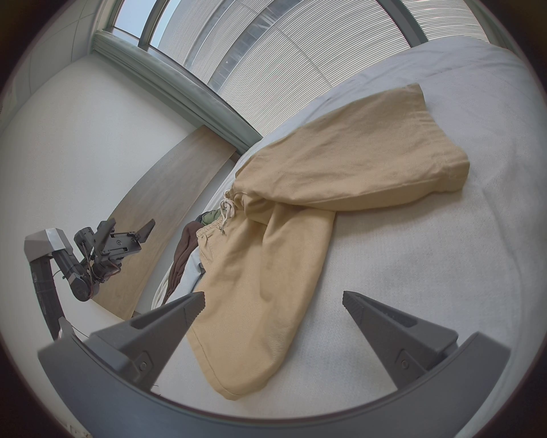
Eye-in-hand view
Give me the depth of the point at <317, 253>. I need it in m. Just the number.
0.122
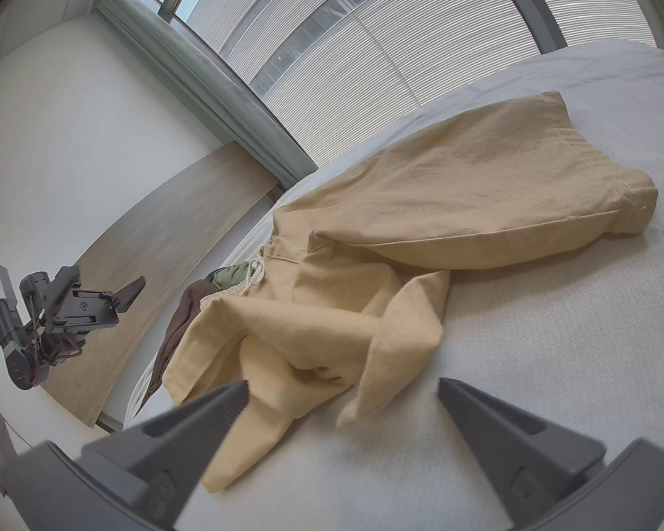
Give me the depth of the point at <329, 387>. I need it in m. Just the number.
0.110
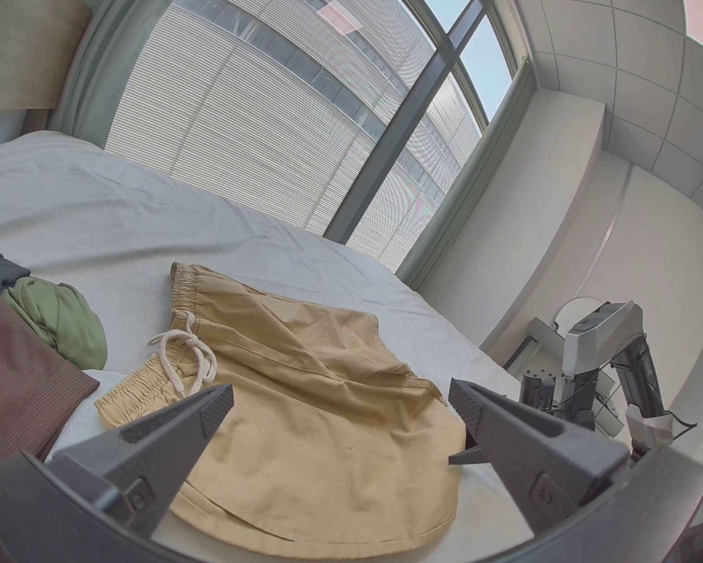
Give me the depth of the point at <363, 469>. I need it in m. Just the number.
0.221
